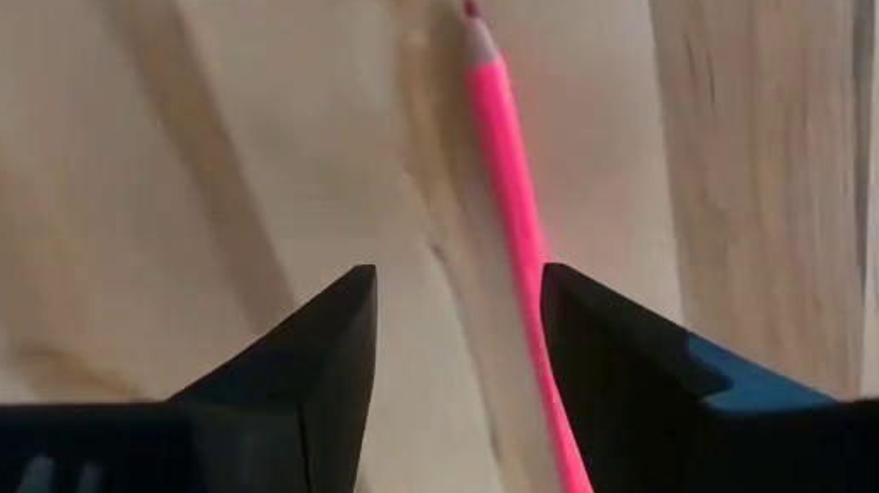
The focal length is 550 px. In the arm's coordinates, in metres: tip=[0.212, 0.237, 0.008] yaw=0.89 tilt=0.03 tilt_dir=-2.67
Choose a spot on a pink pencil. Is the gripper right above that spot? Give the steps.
Pink pencil: pixel (488, 77)
Going straight down, the gripper lands at: (460, 244)
Gap right in the picture ≈ 0.004 m
Gap up in the picture ≈ 0.038 m
Picture right, in the arm's axes = (cos(yaw), sin(yaw)) = (cos(0.89), sin(0.89)) = (0.629, 0.777)
Picture up, in the arm's axes = (-sin(yaw), cos(yaw)) = (-0.777, 0.629)
Move = gap right · picture right + gap up · picture up = 0.004 · (0.629, 0.777) + 0.038 · (-0.777, 0.629) = (-0.027, 0.027) m
New position = tip + move = (0.212, 0.237) + (-0.027, 0.027) = (0.185, 0.264) m
Length of the move = √((-0.027)² + 0.027²) = 0.038 m
Lined up (within 0.02 m)? 0.038 ≥ 0.02, so no
